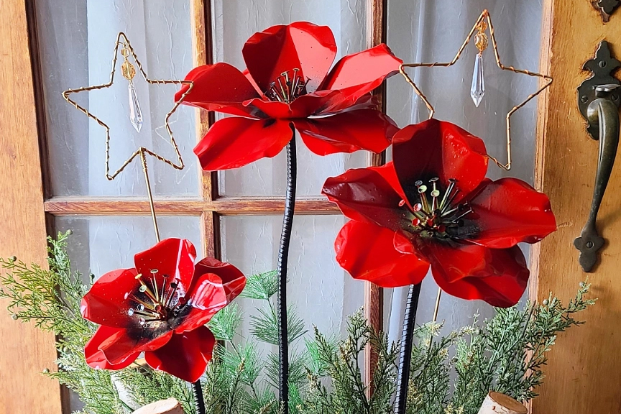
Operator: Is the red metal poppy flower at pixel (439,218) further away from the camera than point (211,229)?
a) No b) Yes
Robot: a
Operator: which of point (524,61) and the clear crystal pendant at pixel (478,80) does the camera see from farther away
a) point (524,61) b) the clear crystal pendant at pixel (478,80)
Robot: a
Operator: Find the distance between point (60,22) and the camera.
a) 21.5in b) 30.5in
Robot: b
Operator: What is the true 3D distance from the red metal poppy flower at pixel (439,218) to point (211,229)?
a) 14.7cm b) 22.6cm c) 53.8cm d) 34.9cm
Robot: d
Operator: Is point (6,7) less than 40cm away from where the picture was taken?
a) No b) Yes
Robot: a
